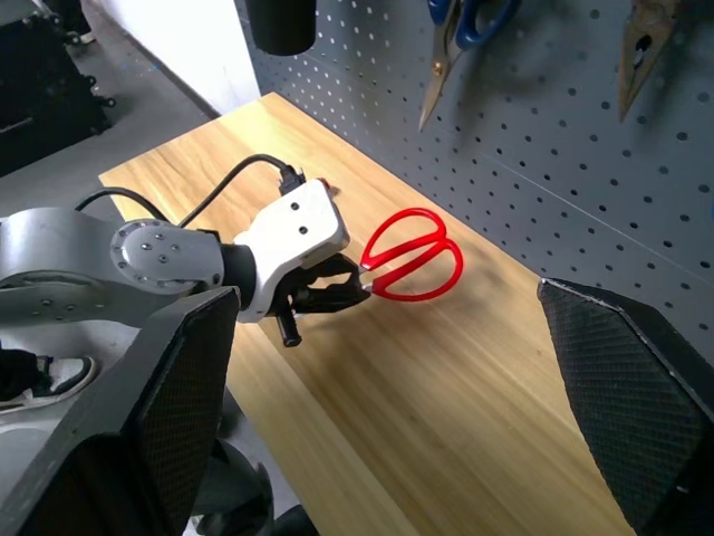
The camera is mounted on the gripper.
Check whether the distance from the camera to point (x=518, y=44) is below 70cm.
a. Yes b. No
a
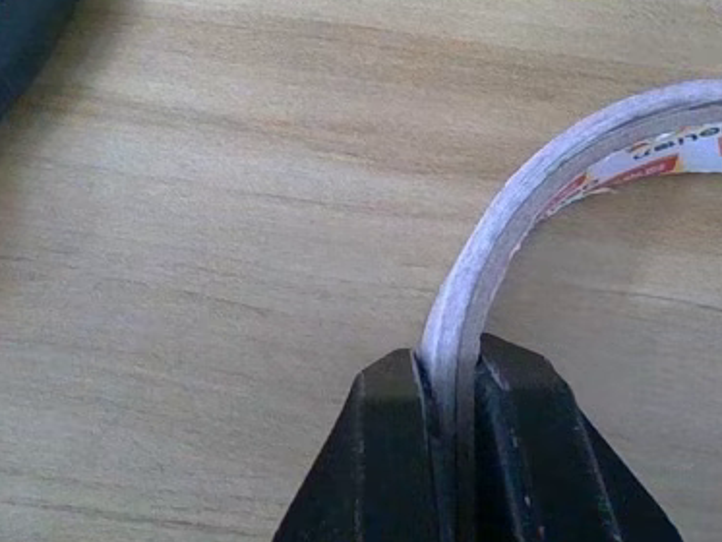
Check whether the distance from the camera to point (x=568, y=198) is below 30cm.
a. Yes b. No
a
